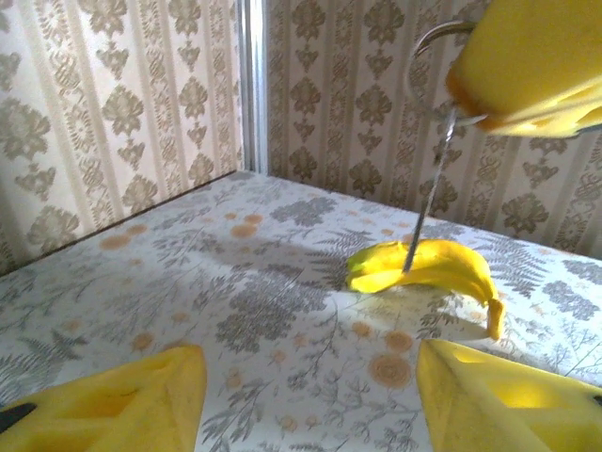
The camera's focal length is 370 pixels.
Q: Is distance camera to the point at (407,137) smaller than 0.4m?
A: No.
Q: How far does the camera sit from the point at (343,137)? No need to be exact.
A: 0.71m.
